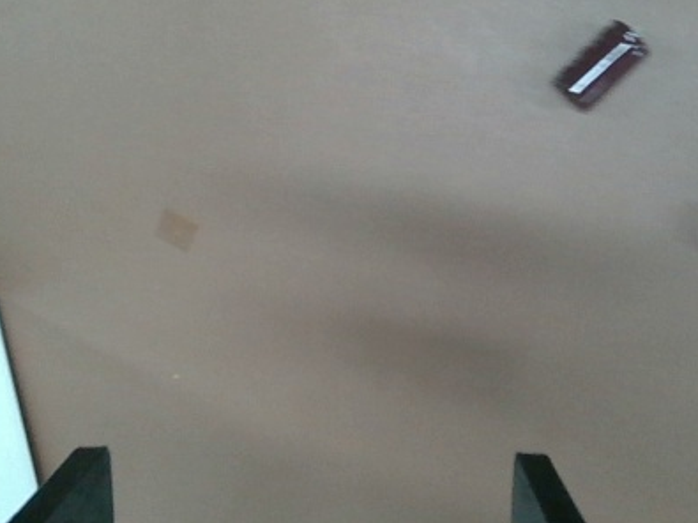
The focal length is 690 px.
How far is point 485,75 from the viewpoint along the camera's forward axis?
1.460 ft

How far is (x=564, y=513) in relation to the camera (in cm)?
12.4

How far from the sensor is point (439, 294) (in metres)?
0.483

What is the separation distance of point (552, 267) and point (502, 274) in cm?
3.3

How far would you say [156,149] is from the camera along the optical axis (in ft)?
1.669

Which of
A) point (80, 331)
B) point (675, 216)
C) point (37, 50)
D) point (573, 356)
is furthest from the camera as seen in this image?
point (80, 331)

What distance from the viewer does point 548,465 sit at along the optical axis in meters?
0.138

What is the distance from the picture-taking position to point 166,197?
0.515m

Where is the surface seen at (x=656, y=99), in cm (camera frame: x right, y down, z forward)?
(19.6, -10.3, 42.4)

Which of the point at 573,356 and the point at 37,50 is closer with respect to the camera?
the point at 573,356

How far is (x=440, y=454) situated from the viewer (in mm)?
508

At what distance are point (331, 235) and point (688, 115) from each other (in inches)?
9.81

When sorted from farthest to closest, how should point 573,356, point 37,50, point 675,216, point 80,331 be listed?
point 80,331 > point 37,50 > point 573,356 > point 675,216

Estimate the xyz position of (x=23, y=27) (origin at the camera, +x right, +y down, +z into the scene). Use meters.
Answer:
(-0.248, -0.179, 0.514)

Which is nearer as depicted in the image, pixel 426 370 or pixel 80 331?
pixel 426 370

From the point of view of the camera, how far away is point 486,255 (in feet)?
1.540

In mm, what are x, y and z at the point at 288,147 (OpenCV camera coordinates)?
(-43, -82, 485)

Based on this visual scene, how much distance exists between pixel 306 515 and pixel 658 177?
35.9cm

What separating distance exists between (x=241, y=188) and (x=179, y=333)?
0.126 metres

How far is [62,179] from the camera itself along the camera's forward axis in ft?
1.744

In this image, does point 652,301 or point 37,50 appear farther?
point 37,50

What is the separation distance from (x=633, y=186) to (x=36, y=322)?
0.468 m

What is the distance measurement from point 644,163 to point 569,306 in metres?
0.107
